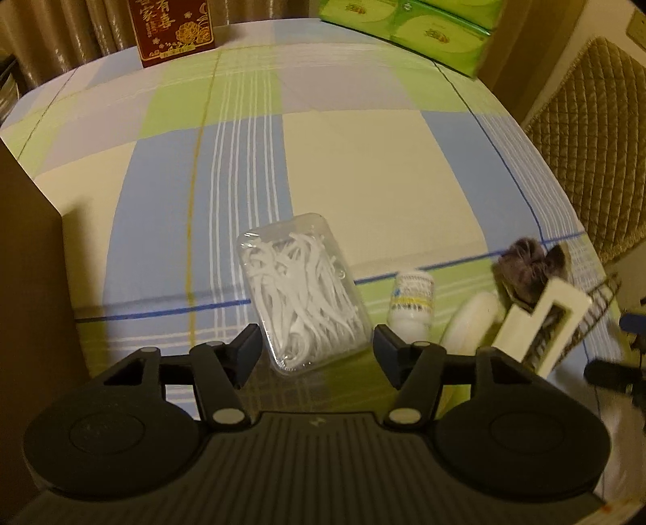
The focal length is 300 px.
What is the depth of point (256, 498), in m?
0.038
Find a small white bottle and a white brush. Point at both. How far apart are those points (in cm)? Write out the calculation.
Small white bottle: pixel (411, 304), depth ≈ 16.8 cm
White brush: pixel (470, 320), depth ≈ 17.3 cm
Difference in the image plane ≈ 4.5 cm
Depth difference = 17.3 - 16.8 = 0.5 cm
Total distance = √(difference in the image plane² + depth difference²) = √(4.5² + 0.5²) = 4.5 cm
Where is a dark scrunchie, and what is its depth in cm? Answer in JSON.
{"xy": [525, 270], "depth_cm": 17.0}
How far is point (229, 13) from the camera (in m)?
0.954
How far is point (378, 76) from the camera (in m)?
0.315
